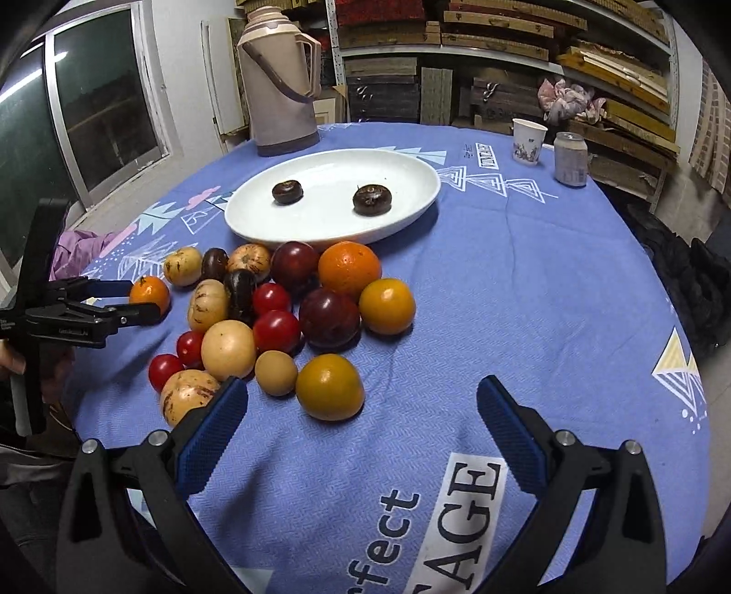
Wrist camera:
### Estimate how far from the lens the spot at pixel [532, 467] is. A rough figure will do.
About 6 cm

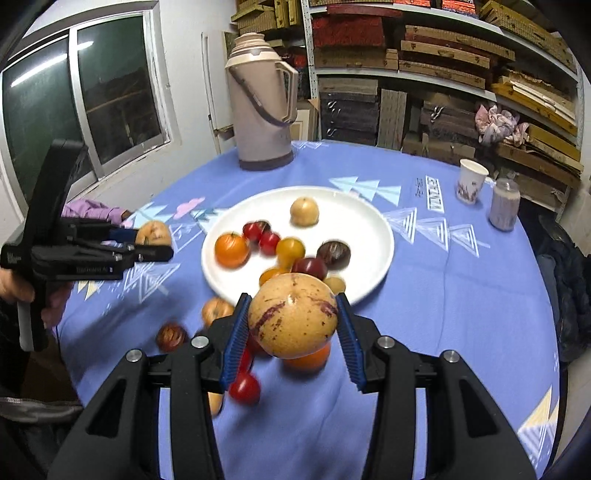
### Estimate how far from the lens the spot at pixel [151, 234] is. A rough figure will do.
About 20 cm

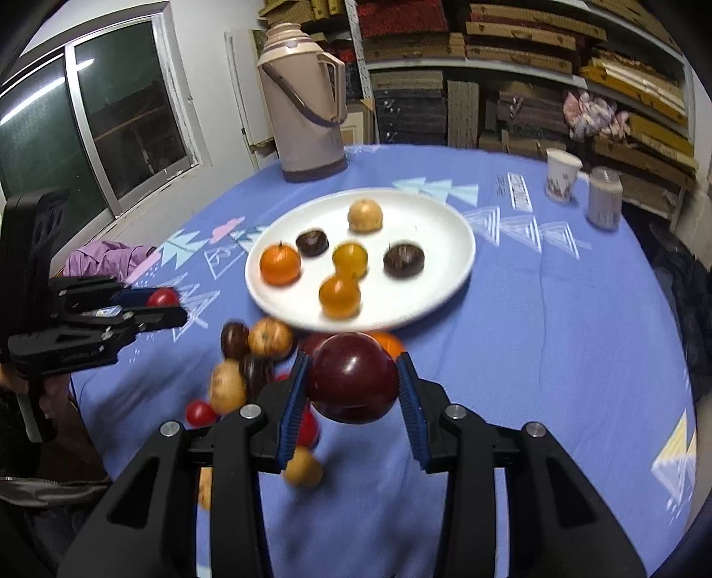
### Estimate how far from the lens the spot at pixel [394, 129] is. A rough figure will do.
About 132 cm

